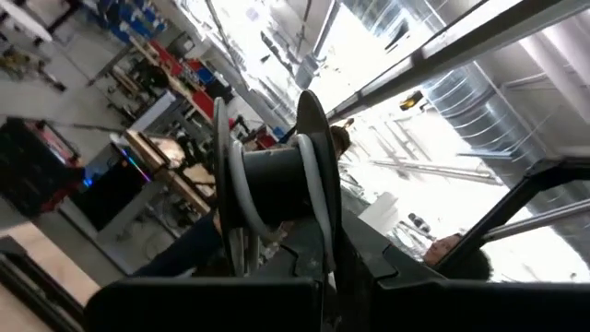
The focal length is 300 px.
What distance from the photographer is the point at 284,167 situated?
4.14 inches

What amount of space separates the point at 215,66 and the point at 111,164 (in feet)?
9.970

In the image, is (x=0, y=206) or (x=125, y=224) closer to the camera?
(x=0, y=206)

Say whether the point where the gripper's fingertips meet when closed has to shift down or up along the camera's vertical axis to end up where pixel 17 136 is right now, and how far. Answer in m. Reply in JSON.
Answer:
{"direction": "up", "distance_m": 0.228}

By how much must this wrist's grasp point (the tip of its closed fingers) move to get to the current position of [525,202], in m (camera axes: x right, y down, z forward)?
(0.517, 0.059, 0.572)

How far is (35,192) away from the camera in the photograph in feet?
6.211

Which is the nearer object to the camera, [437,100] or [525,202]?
[525,202]

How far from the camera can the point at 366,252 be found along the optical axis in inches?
2.74

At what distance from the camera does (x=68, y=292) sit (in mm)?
715

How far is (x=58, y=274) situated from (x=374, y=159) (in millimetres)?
4592

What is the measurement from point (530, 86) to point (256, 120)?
12.098 ft

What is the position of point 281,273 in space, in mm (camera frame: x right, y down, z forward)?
(-3, 21, 61)

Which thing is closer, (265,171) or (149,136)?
(265,171)

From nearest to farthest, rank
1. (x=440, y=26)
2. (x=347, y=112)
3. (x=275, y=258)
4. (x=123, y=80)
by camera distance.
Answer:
(x=275, y=258) < (x=440, y=26) < (x=347, y=112) < (x=123, y=80)

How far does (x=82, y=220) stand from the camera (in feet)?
7.573

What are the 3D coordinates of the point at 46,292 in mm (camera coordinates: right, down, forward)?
(-571, 284, 673)

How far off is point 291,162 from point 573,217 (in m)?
0.713

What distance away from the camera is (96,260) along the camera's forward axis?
7.152ft

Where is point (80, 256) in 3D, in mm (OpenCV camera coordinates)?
(-1524, 623, 2080)

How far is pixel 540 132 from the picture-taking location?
245.7 cm

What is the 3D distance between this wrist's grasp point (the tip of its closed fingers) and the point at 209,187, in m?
2.484

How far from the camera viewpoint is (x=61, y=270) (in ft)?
2.495

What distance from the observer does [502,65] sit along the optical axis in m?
2.352

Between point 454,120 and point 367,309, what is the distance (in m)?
2.994

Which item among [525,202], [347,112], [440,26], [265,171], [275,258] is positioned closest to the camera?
[275,258]

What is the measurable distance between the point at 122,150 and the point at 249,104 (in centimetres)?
287.8

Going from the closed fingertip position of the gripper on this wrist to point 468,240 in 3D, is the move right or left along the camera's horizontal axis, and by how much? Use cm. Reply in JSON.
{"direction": "right", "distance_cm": 38.8}
